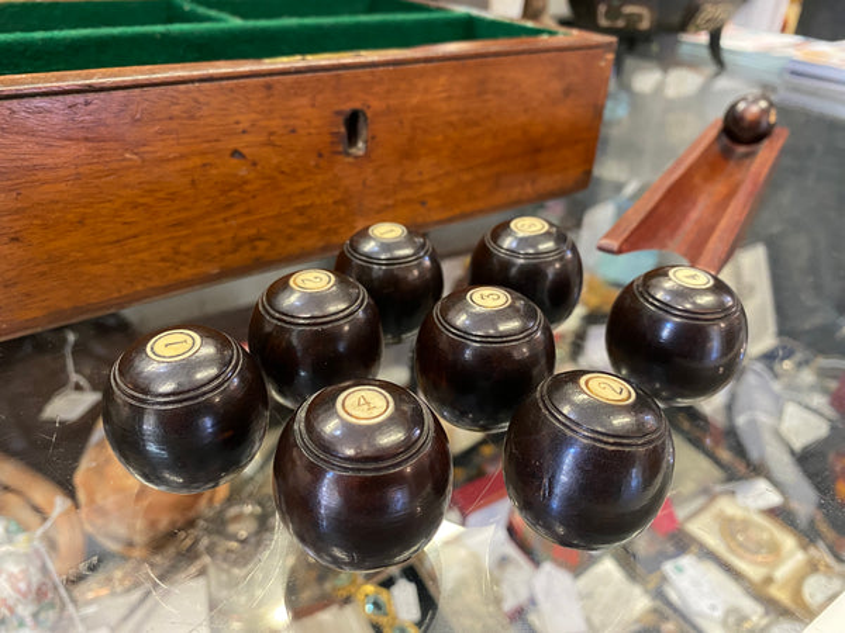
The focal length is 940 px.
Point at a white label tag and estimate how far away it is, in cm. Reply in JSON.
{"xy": [695, 587], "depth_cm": 33.8}
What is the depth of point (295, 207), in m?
0.47
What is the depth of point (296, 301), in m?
0.36
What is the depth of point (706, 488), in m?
0.37
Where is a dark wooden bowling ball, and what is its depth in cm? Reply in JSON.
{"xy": [362, 474], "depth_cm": 29.5}
